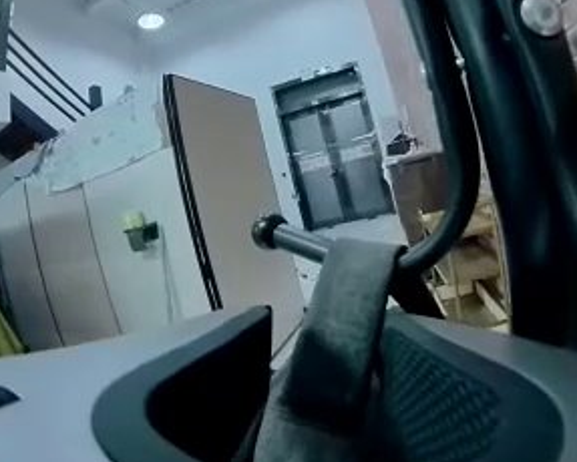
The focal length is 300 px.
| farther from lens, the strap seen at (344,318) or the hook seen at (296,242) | the hook |
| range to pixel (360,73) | 4.7 m |
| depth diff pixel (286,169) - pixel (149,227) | 4.0 m |
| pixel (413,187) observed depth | 1.8 m |
